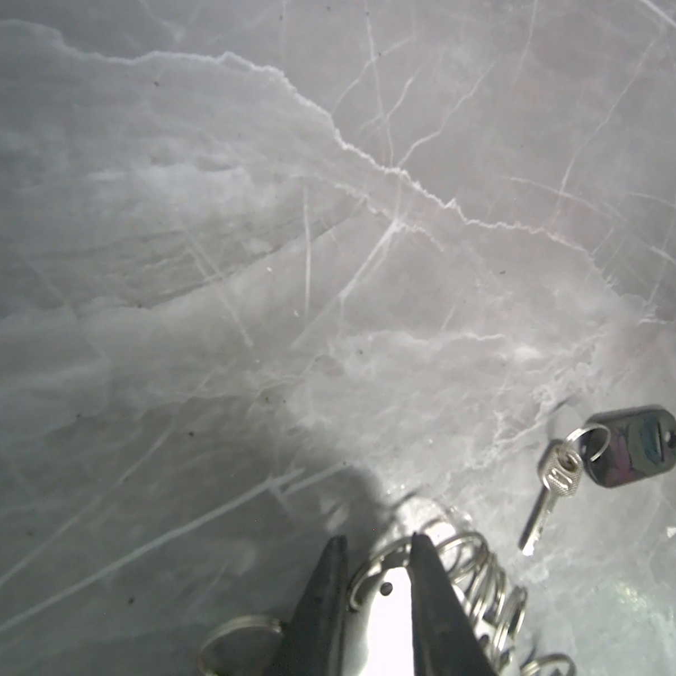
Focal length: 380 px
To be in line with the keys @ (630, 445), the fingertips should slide 9 cm to the right.
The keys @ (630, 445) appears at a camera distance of 14 cm.
